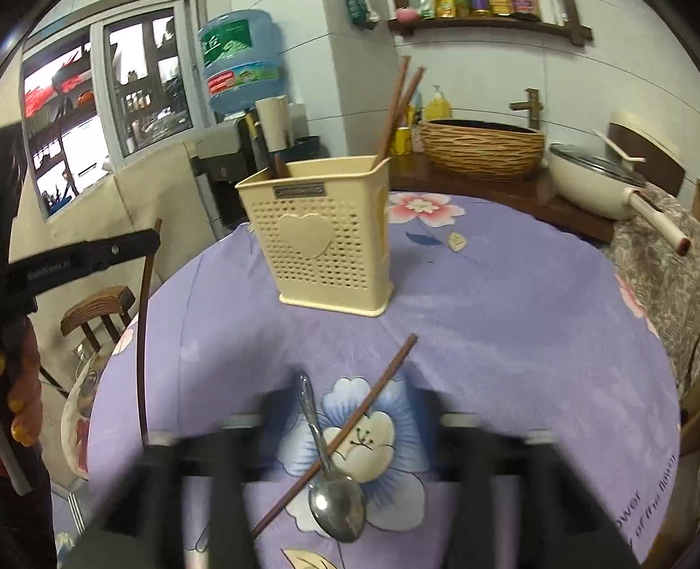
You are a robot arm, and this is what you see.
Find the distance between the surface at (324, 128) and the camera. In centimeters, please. 83.2 centimeters
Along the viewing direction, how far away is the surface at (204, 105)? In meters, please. 0.830 meters
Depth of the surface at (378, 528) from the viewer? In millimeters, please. 128 millimeters
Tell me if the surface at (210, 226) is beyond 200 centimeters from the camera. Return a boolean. false
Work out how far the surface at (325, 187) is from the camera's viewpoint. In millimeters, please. 219 millimeters
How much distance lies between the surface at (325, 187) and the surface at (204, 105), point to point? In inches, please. 41.5 inches
